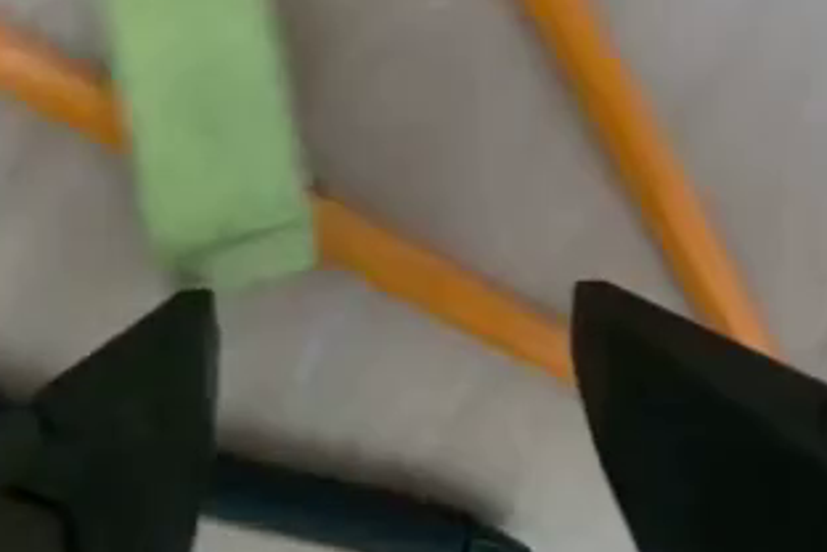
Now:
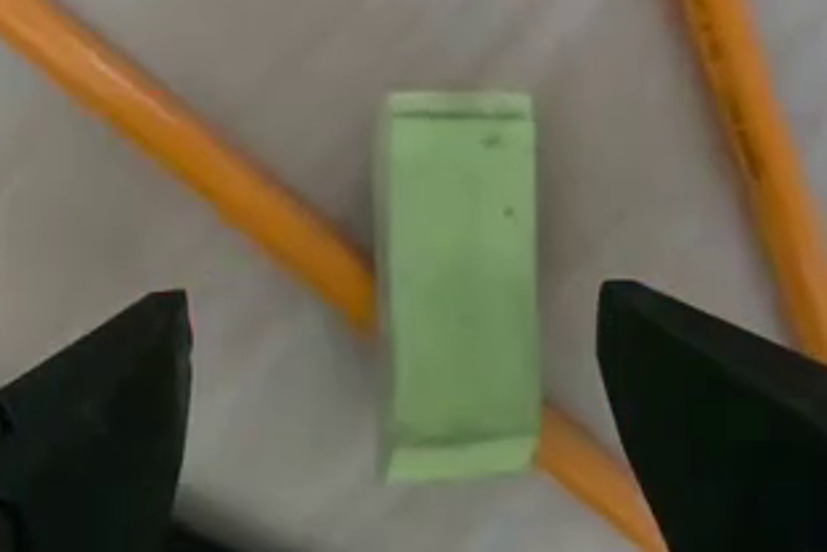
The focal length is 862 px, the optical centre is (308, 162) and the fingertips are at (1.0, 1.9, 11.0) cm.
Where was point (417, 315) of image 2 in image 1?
[163, 121]
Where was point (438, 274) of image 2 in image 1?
[177, 75]
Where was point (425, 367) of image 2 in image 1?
[179, 172]
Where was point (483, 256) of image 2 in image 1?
[223, 51]
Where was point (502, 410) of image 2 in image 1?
[270, 204]
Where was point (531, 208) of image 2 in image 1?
out of view
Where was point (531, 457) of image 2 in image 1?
[314, 250]
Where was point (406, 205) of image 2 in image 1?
[130, 11]
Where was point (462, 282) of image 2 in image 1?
[204, 78]
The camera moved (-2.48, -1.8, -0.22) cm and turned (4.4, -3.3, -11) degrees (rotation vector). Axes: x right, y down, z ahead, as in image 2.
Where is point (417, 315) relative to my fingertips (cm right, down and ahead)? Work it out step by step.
In image 1: (163, 121)
Lens distortion: small
With the camera's turn undone = (163, 121) rotated by (-4.4, 3.3, 11) degrees = (218, 165)
Shift in x = 218 - 417 = -199 px
Pixels from centre = 218 - 308 = -90 px
Depth = (focal length * move right - pixels from centre * move ahead) / shift = (862 * (-2.48) - (-90) * (-0.22)) / (-199) = (-2137.76 - 19.8) / (-199) = -2157.56 / (-199) = 10.8 cm
Right of the camera = (x - centre x) * depth / focal length = (417 - 308) * 10.8 / 862 = 1.4 cm
Down from the camera = (y - centre y) * depth / focal length = (315 - 162) * 10.8 / 862 = 1.9 cm
From the fingertips = (right, down, depth) - fingertips = (1.4, 1.9, 10.8) - (1.0, 1.9, 11.0) = (0.4, 0.0, -0.2) cm
Is that point where the fingertips would close? yes
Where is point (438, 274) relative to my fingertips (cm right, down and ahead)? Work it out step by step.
In image 1: (177, 75)
Lens distortion: small
With the camera's turn undone = (177, 75) rotated by (-4.4, 3.3, 11) degrees = (240, 123)
Shift in x = 240 - 438 = -198 px
Pixels from centre = 240 - 308 = -68 px
Depth = (focal length * move right - pixels from centre * move ahead) / shift = (862 * (-2.48) - (-68) * (-0.22)) / (-198) = (-2137.76 - 14.96) / (-198) = -2152.72 / (-198) = 10.9 cm
Right of the camera = (x - centre x) * depth / focal length = (438 - 308) * 10.9 / 862 = 1.6 cm
Down from the camera = (y - centre y) * depth / focal length = (274 - 162) * 10.9 / 862 = 1.4 cm
From the fingertips = (right, down, depth) - fingertips = (1.6, 1.4, 10.9) - (1.0, 1.9, 11.0) = (0.6, -0.5, -0.1) cm
Is that point where the fingertips would close? yes
